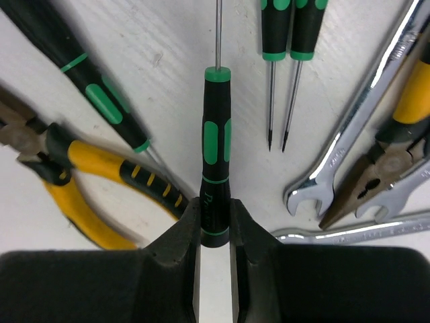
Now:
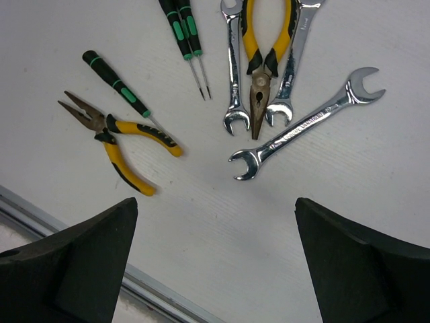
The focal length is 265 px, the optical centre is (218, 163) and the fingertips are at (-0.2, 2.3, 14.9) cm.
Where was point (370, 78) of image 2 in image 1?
out of view
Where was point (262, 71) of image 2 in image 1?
[407, 148]
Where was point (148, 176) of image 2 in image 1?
[131, 225]
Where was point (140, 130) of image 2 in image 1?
[126, 183]
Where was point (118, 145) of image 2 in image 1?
[76, 181]
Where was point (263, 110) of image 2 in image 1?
[362, 202]
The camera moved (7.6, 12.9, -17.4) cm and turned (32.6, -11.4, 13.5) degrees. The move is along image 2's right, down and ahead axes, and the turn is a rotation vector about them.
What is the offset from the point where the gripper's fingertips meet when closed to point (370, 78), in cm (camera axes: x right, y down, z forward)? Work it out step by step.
Match in image 1: out of view, so can't triangulate
Depth by eye ≈ 27.0 cm
Right of the camera ≈ 15.7 cm
Down from the camera ≈ -8.8 cm
From the fingertips = (right, down, depth) − fingertips = (15.7, -8.8, 27.0) − (-0.2, 2.3, 14.9) = (15.9, -11.1, 12.1) cm
Would the fingertips close on that exact spot? no
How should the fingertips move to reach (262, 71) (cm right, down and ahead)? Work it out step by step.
Match in image 1: (407, 148)
Lens distortion: small
Corrected for the turn = (407, 148) rotated by (-32.6, 11.4, -13.5) degrees = (535, 254)
Parallax in x = 535 − 262 = 273 px
Pixels from centre = 535 − 218 = 317 px
Depth = (focal length × move right − pixels from centre × move ahead) / parallax = (265 × 7.6 − 317 × (-17.4)) / 273 = (2014 − (-5515.8)) / 273 = 7529.8 / 273 = 27.6 cm
Right of the camera = (x − centre x) × depth / focal length = (262 − 218) × 27.6 / 265 = 4.6 cm
Down from the camera = (y − centre y) × depth / focal length = (71 − 163) × 27.6 / 265 = -9.6 cm
From the fingertips = (right, down, depth) − fingertips = (4.6, -9.6, 27.6) − (-0.2, 2.3, 14.9) = (4.8, -11.9, 12.7) cm
Would the fingertips close on that exact spot? no
